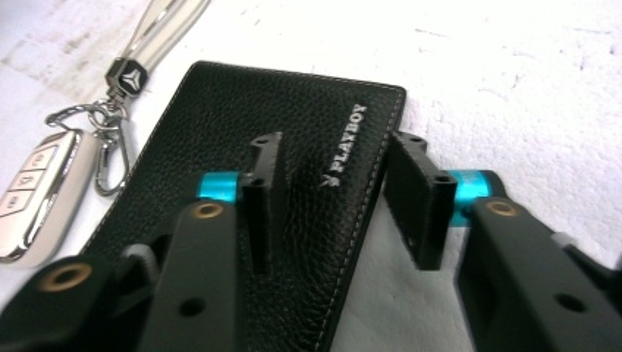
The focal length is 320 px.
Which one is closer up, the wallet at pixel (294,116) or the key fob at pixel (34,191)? wallet
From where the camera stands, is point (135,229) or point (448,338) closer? point (448,338)
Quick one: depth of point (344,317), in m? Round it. 0.10
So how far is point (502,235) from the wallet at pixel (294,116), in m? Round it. 0.08
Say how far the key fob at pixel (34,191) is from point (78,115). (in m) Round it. 0.06
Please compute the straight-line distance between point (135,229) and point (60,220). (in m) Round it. 0.06
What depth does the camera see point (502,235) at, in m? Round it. 0.06
